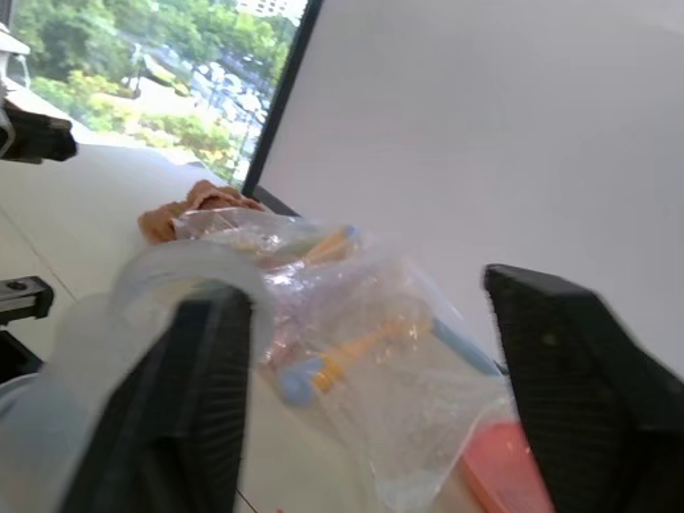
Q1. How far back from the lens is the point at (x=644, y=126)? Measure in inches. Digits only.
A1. 22.9

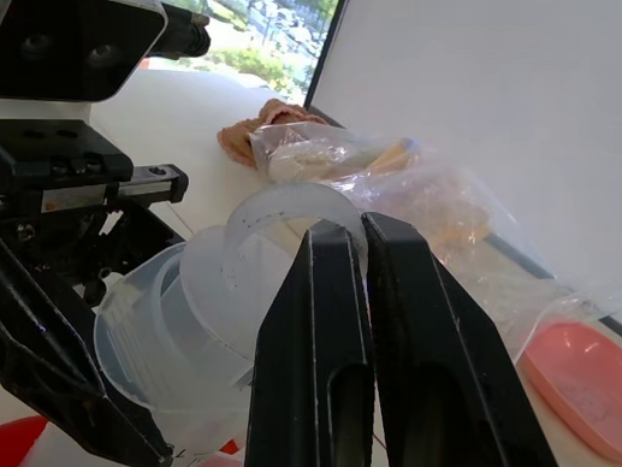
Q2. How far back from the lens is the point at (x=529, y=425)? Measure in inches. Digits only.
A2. 2.3

